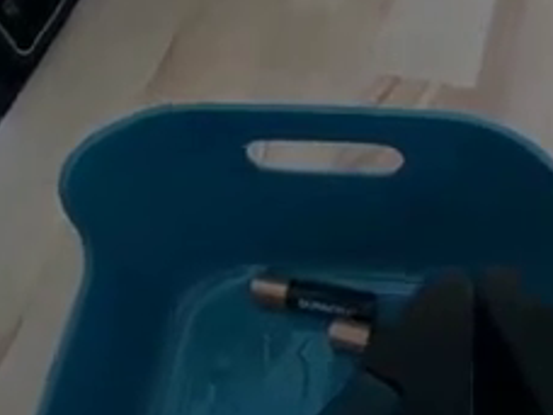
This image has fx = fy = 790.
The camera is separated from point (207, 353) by 27.9 cm.
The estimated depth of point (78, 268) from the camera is 30.9 cm.
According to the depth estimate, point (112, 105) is 34.9 cm from the camera.
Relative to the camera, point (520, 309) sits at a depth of 8.6 cm.
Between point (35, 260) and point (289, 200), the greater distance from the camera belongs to point (35, 260).
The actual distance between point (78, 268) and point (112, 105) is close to 7.8 cm.
